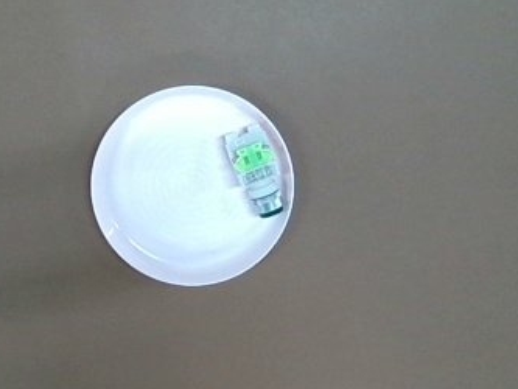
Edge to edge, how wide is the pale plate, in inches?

Around 7.2 in, I'd say.

